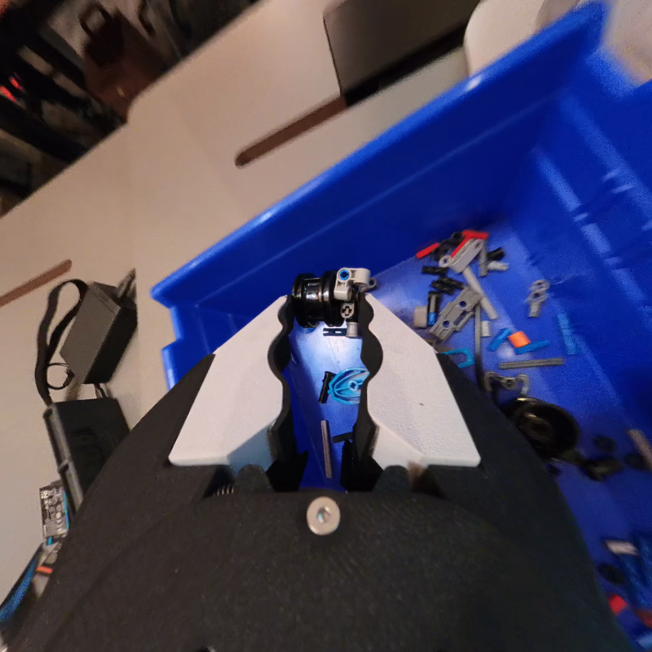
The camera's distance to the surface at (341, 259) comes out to seven inches.
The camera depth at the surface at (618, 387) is six inches.
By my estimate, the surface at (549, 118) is five inches from the camera.
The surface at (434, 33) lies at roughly eight inches from the camera.
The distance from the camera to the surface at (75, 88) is sixty-six inches.
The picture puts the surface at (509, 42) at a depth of seven inches.
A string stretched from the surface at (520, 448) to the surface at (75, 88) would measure one hundred six inches.
